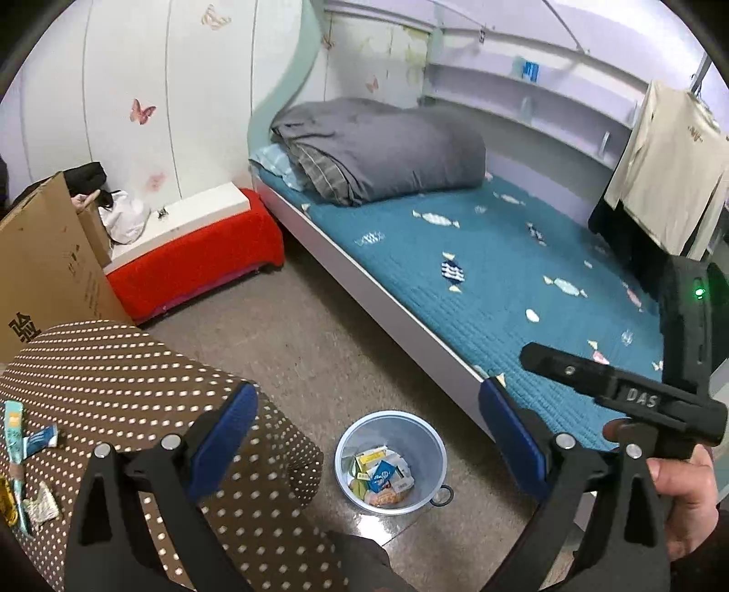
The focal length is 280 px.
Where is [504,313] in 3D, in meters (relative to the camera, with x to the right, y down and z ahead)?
(0.341, 0.023, 0.636)

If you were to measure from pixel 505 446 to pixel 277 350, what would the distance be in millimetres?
1019

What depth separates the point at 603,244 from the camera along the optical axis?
3.315 feet

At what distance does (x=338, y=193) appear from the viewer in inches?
34.30

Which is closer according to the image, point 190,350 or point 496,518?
point 496,518

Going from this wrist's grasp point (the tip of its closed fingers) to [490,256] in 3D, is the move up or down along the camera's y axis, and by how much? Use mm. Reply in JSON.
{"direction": "up", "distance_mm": 185}

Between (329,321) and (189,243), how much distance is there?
653 mm

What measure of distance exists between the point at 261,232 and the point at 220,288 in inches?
13.89

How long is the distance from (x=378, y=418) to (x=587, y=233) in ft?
4.345

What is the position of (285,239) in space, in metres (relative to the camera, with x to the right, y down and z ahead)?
(-0.425, -0.344, 1.419)

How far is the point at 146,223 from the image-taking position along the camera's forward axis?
90.2 cm

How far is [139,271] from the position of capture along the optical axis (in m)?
0.809

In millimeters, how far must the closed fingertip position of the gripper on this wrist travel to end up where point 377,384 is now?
855

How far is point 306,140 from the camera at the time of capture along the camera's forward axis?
90.2 cm

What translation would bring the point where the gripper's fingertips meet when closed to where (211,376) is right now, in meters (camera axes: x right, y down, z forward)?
(-0.118, 0.021, 0.056)

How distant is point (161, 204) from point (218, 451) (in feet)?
4.643

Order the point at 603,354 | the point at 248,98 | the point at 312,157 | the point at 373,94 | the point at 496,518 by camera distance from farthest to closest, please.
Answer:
the point at 373,94, the point at 248,98, the point at 312,157, the point at 496,518, the point at 603,354

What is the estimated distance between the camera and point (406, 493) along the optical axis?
65.7 centimetres

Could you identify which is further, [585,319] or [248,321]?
[248,321]

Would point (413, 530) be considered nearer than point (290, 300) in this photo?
Yes

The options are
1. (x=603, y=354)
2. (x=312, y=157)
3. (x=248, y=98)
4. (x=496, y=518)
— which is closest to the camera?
(x=603, y=354)

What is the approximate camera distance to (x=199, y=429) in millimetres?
72

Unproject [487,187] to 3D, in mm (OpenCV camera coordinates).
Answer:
(612, -589, 1238)

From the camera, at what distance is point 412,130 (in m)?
0.928

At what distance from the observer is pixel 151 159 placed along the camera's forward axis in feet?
2.773

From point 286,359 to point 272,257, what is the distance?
50.9 centimetres

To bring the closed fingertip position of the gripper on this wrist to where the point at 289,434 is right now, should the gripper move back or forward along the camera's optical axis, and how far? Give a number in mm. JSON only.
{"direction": "forward", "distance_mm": 129}
